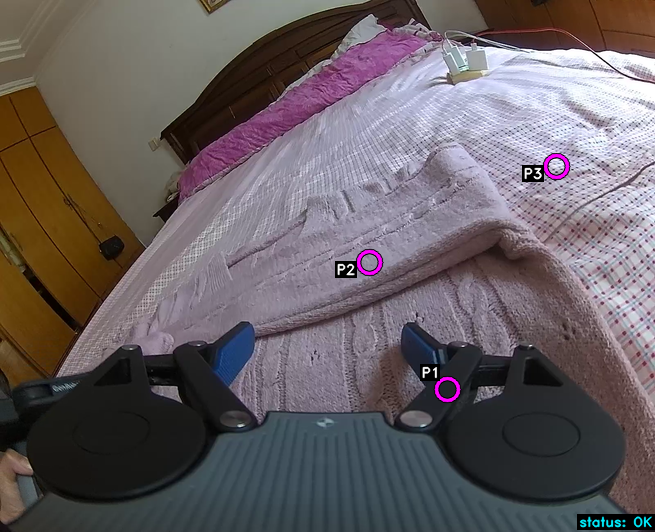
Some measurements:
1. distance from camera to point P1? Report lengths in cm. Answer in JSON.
{"result_cm": 6.6}
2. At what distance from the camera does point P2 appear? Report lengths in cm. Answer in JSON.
{"result_cm": 23.4}
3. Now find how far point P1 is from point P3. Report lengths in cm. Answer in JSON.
{"result_cm": 23.2}
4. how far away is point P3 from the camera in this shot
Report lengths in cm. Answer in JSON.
{"result_cm": 19.5}
